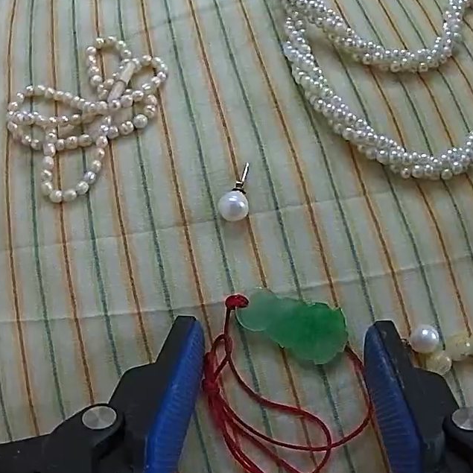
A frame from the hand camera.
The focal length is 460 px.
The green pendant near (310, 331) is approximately 1.4cm in width.
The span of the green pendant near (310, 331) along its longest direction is 2.9cm.
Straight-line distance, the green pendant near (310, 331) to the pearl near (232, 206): 4.1cm.
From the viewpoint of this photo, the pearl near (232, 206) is 12.9cm away.
